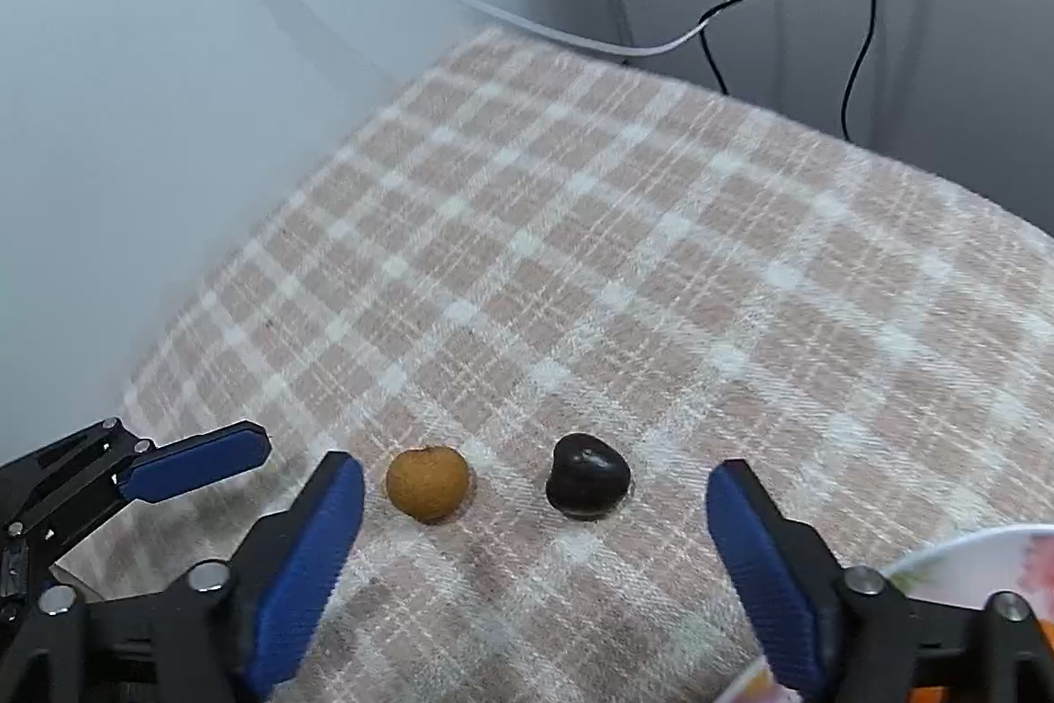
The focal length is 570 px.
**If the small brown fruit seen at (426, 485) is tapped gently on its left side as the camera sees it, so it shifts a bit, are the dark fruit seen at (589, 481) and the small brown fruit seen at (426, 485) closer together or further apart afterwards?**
closer together

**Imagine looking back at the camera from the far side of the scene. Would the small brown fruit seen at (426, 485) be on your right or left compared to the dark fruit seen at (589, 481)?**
right

